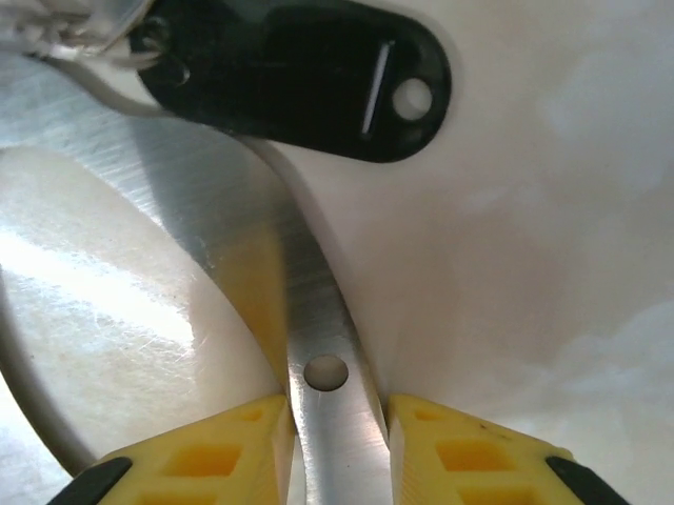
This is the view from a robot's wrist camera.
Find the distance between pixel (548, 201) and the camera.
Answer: 7.6 centimetres
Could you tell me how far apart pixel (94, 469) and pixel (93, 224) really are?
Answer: 4.0 centimetres
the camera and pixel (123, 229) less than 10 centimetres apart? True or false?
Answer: True
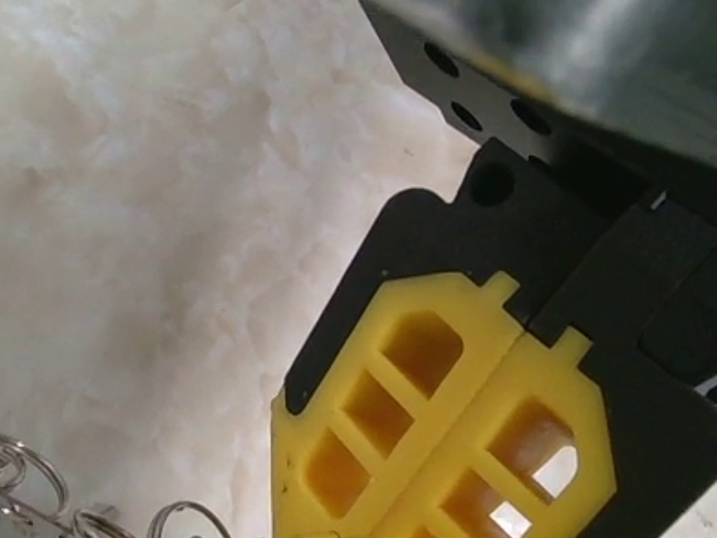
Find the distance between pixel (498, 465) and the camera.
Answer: 8.7 centimetres
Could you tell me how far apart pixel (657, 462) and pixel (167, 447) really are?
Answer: 20.1 centimetres
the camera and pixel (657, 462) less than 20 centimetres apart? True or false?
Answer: True
